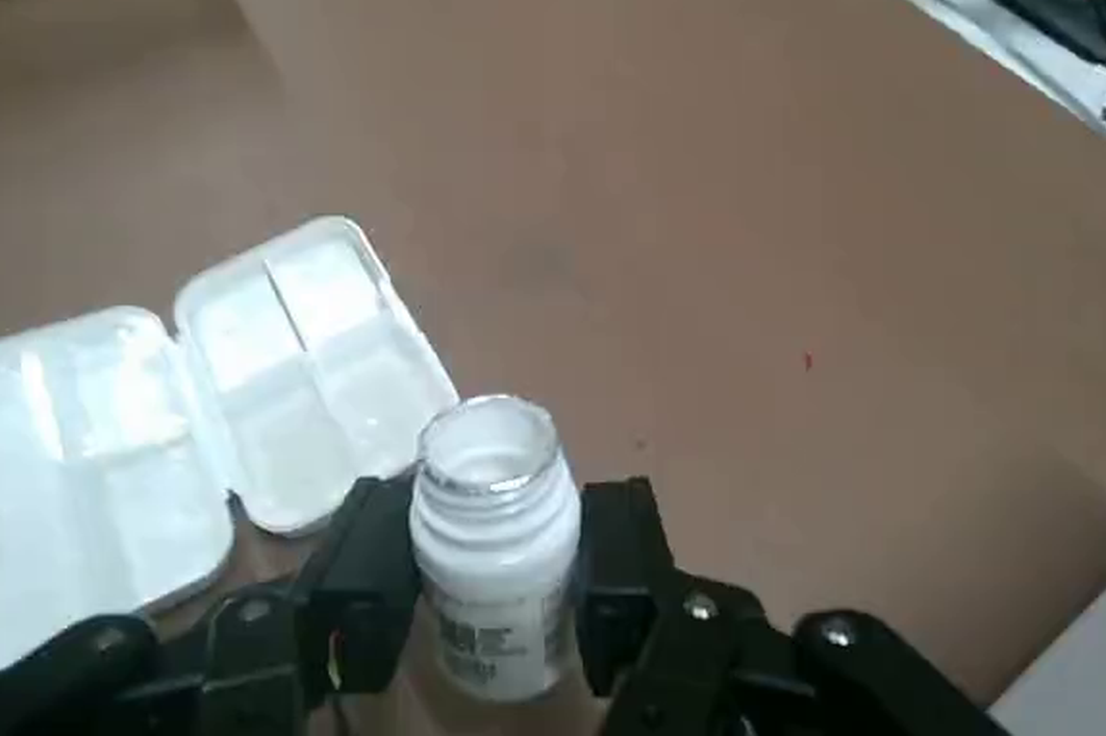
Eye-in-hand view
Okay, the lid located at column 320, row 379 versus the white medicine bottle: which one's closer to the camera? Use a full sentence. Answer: Of the lid located at column 320, row 379 and the white medicine bottle, nearest the camera position is the white medicine bottle.
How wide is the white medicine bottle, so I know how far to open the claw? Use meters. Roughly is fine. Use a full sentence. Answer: In reality, the white medicine bottle is 0.03 m wide.
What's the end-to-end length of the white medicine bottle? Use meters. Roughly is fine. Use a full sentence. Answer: The overall length of the white medicine bottle works out to 0.06 m.
